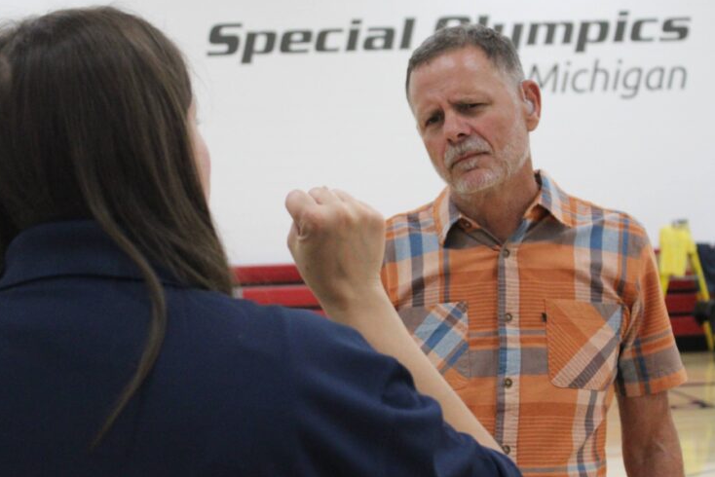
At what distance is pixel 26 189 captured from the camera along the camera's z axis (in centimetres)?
89

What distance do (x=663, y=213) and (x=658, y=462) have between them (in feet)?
41.3

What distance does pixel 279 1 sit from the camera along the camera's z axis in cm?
1430

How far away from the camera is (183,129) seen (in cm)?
92

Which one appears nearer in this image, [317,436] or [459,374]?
[317,436]

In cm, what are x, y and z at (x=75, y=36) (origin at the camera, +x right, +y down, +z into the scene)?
(-24, -17, 91)

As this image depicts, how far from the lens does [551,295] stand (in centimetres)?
206

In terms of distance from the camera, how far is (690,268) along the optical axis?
1415cm

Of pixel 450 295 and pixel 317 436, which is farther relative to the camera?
pixel 450 295

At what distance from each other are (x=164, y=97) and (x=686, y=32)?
1448 cm

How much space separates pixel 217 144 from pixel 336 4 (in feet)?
8.19

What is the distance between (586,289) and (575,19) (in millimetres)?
12975

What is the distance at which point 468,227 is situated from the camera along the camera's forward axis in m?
2.17

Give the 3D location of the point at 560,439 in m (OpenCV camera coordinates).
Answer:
(0.38, 0.38, 1.96)

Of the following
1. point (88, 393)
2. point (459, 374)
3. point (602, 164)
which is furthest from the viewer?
point (602, 164)

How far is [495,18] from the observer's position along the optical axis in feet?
47.1

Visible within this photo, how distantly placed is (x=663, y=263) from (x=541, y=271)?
12102mm

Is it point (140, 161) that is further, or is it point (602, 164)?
point (602, 164)

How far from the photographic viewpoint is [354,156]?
1428cm

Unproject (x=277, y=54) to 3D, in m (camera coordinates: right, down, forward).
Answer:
(-1.08, -2.50, 14.32)

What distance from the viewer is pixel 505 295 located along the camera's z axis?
207 cm

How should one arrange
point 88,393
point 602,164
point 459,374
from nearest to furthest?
point 88,393 < point 459,374 < point 602,164
